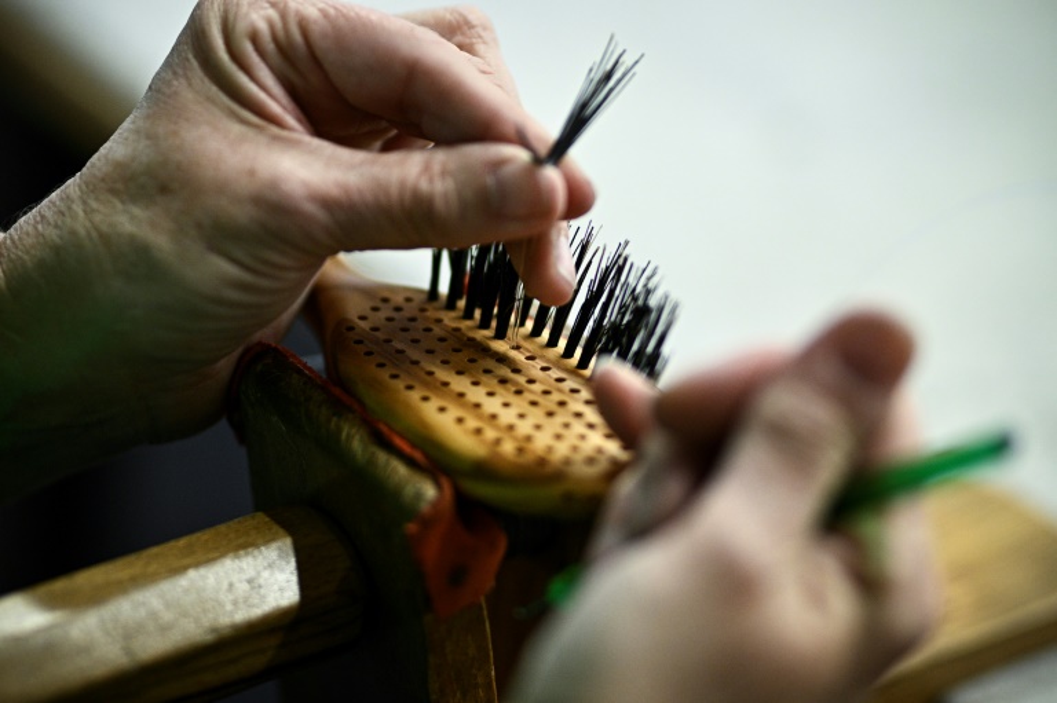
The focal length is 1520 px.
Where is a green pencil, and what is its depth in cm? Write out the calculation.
Location: (867, 489)
Edges: (545, 596), (1012, 443)
Apparent span = √((1012 − 545)² + (596 − 443)²) = 491 px
Physical span ≈ 11.5 cm
Distance from the camera = focal length × physical span ÷ apparent span = 1520 × 11.5 ÷ 491 = 35.6 cm
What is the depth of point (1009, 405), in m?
0.386
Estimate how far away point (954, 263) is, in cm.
40.0
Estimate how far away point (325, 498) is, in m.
0.523
